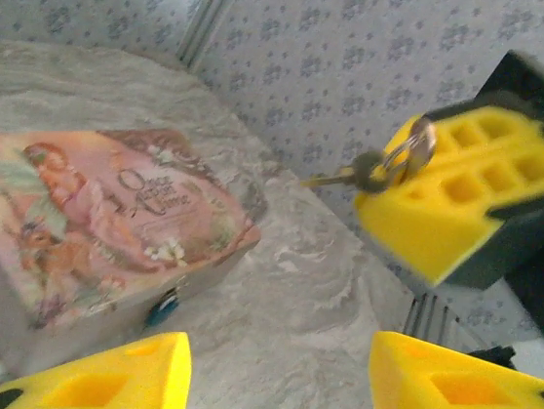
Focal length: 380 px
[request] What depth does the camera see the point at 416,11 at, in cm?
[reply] 65.2 cm
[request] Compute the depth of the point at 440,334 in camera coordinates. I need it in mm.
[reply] 674 mm
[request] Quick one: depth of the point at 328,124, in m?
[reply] 0.779 m
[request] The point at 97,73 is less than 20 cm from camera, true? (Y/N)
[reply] N
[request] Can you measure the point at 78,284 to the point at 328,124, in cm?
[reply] 61.0 cm
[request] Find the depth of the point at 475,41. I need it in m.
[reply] 0.623 m
